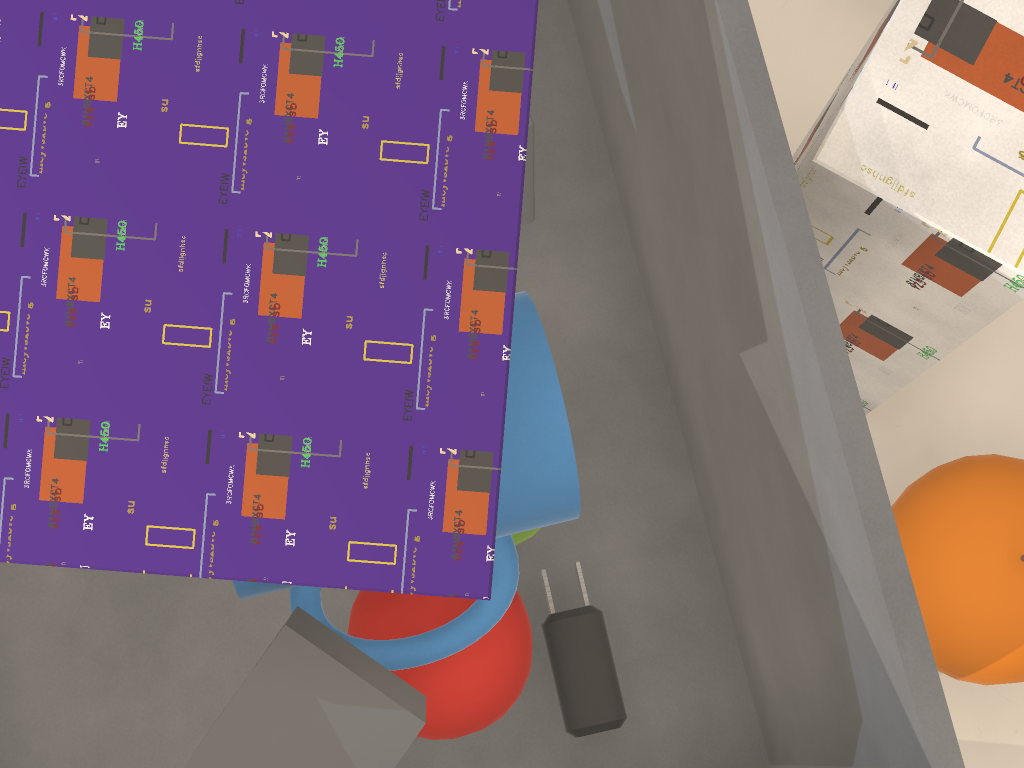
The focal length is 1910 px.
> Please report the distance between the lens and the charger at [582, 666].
~0.676 m.
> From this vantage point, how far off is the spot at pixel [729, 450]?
~0.637 m.
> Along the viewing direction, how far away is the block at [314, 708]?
~0.550 m.
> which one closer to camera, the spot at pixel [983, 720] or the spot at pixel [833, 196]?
The spot at pixel [833, 196].
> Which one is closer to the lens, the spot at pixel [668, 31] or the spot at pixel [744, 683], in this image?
The spot at pixel [668, 31].
